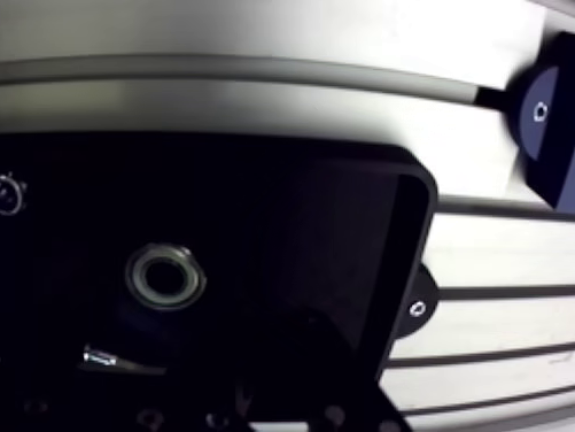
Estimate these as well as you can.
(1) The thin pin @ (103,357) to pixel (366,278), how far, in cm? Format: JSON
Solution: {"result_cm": 13.1}
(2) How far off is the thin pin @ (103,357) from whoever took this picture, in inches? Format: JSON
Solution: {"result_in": 7.6}
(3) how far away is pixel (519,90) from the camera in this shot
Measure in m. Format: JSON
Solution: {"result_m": 0.159}
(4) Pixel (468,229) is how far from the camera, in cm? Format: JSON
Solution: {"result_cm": 19.5}
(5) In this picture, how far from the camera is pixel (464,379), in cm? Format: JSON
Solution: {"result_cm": 25.0}
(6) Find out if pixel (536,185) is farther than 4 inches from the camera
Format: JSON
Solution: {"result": true}
